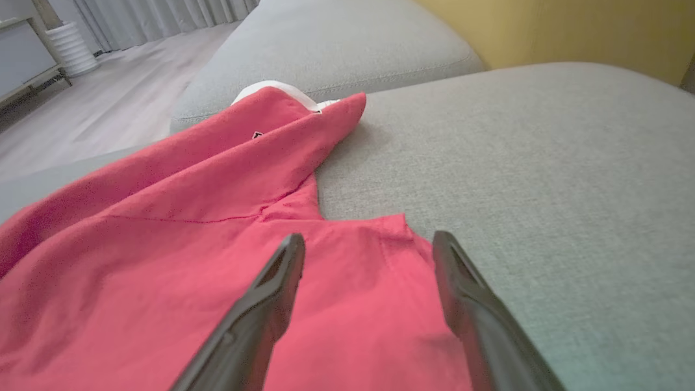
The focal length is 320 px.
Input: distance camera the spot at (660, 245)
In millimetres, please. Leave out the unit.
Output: 155
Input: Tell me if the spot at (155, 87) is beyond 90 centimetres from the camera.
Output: Yes.
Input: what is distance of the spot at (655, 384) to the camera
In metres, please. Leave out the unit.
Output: 0.112
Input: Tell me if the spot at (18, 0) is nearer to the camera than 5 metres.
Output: Yes.
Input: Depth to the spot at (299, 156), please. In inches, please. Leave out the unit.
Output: 9.1
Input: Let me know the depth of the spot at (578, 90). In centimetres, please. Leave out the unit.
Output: 30.5
